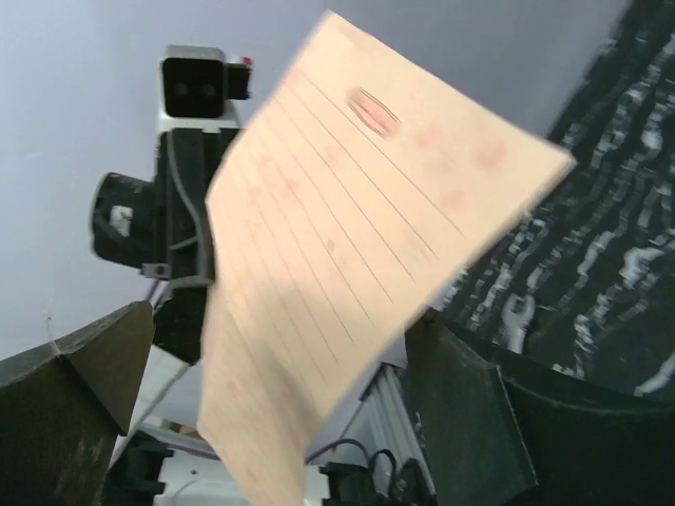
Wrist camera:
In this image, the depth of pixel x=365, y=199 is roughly 5.4 inches.
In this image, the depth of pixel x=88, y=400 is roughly 3.8 inches.
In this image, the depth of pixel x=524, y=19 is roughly 25.8 inches.
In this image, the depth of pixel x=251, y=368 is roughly 7.3 inches.
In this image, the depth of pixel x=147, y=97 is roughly 24.7 inches.
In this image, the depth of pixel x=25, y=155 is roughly 25.0 inches.
